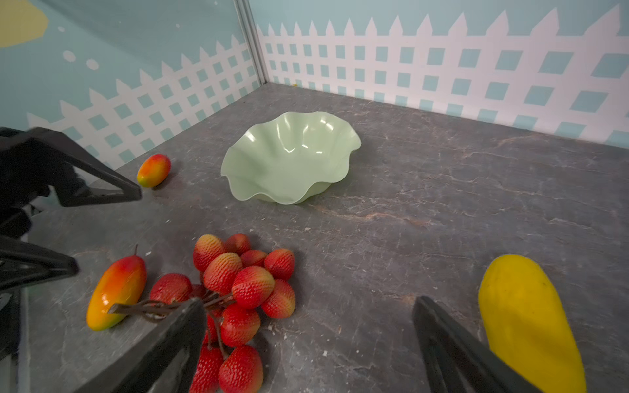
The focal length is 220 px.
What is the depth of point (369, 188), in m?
0.36
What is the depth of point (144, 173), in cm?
44.0
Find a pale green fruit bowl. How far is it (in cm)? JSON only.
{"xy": [285, 161], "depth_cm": 43.6}
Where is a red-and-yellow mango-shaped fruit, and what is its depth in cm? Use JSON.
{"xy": [154, 171], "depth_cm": 44.7}
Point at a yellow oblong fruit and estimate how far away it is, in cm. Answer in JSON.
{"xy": [525, 321], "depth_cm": 17.2}
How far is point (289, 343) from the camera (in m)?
0.23
